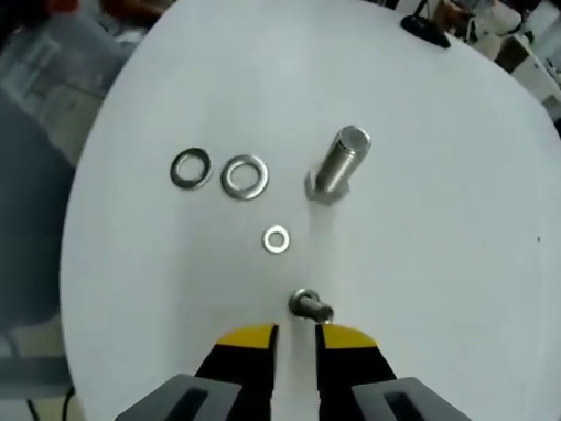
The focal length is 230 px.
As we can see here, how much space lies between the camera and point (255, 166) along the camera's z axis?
172 millimetres

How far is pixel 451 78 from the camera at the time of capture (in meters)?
0.24

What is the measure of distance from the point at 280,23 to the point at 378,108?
18.3 cm

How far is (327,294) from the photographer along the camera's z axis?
0.15 m

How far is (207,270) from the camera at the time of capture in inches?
5.86

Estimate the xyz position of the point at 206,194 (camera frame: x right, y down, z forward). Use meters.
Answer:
(-0.054, -0.012, 0.164)

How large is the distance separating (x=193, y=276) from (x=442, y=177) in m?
0.23

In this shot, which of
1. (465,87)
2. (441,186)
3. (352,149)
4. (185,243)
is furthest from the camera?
(465,87)

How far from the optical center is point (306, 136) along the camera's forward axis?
18.3 cm

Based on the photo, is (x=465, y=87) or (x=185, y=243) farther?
(x=465, y=87)

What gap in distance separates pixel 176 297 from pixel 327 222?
0.390ft

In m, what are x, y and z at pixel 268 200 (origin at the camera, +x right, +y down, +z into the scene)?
(-0.009, -0.007, 0.165)

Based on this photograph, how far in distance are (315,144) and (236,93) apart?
89 millimetres

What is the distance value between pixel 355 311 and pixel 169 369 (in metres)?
0.14

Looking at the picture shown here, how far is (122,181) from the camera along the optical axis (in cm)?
16.4

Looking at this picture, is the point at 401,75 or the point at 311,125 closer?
the point at 311,125

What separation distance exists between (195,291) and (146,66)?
25.9 centimetres

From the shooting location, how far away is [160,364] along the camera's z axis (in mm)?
125

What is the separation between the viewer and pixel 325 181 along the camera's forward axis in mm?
146

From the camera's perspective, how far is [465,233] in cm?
17.0

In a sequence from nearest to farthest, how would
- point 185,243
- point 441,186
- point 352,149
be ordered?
point 352,149, point 185,243, point 441,186

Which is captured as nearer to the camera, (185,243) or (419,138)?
(185,243)

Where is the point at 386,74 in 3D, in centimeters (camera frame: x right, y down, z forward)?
(12.2, -16.2, 22.0)
